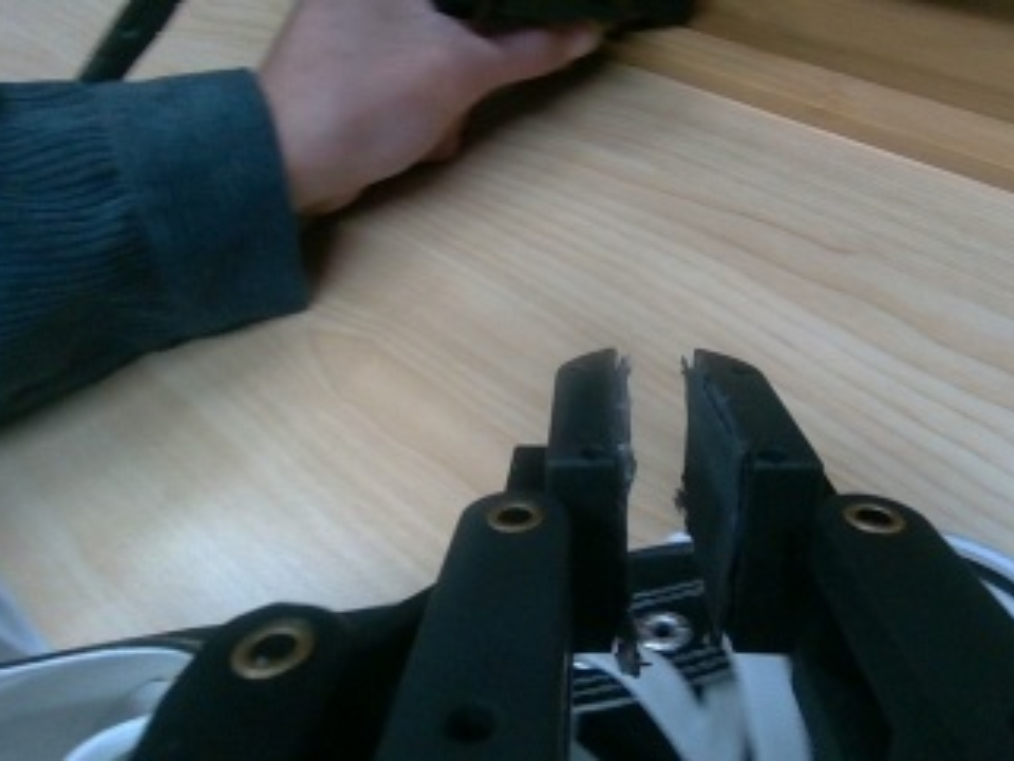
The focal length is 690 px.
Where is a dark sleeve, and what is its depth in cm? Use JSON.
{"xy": [109, 226], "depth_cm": 20.3}
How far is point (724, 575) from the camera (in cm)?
8.2
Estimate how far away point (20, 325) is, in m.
0.205
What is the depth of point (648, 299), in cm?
24.0
